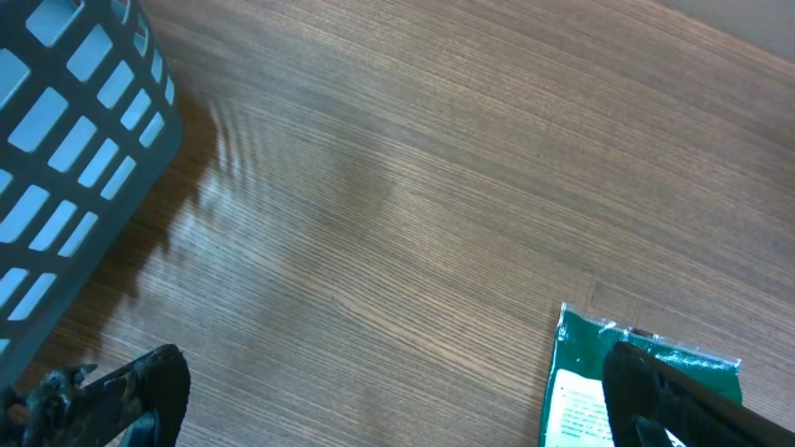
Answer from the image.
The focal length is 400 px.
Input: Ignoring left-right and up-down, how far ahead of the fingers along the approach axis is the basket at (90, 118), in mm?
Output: Roughly 117 millimetres
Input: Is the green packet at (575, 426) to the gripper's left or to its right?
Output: Right
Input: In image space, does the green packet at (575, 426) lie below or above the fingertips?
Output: Below
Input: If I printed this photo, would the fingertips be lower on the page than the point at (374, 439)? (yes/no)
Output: No
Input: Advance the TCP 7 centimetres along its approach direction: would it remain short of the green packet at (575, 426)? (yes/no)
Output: Yes
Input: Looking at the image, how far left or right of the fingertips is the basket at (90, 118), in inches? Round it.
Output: Left by 6 inches
